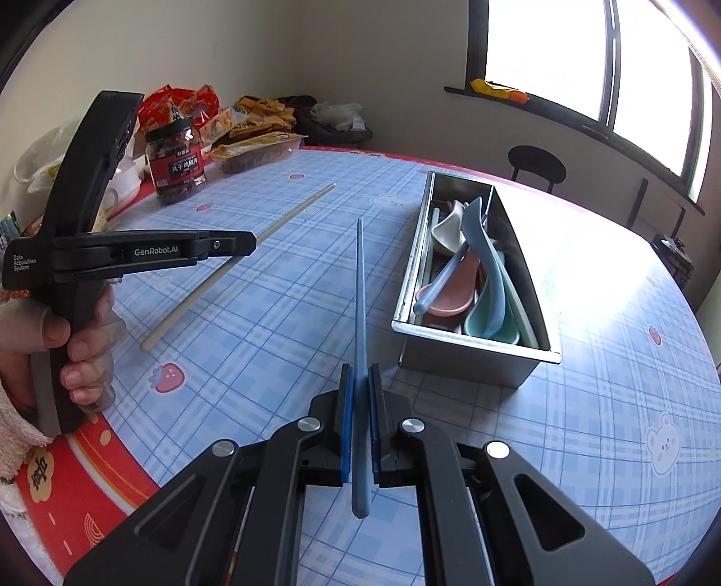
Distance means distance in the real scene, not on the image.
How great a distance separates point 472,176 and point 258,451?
55.1cm

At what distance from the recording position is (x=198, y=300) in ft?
0.672

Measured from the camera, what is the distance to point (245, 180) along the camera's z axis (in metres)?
0.423

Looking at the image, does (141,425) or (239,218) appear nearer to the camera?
(141,425)

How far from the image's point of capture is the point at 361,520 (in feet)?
0.325

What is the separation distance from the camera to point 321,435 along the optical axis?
7.5 centimetres

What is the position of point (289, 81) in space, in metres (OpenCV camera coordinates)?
(-0.348, -1.107, 1.053)

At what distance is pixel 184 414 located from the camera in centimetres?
13.3

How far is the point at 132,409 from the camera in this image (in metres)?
0.128

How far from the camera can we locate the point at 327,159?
50.9cm

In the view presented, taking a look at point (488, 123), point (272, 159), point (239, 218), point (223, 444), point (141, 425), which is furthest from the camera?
point (488, 123)

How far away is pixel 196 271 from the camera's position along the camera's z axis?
235 millimetres

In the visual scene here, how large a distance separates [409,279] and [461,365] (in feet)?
0.194

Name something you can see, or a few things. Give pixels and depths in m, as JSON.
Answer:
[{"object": "blue chopstick", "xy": [359, 293], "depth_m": 0.181}, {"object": "steel utensil tray", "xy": [469, 356], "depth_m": 0.140}, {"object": "red-labelled jar", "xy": [177, 160], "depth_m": 0.335}]

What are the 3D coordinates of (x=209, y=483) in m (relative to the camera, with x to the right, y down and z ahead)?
(-0.036, 0.044, 0.049)

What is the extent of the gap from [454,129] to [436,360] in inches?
47.75

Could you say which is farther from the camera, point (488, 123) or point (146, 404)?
point (488, 123)

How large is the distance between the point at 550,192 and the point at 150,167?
1.222 m
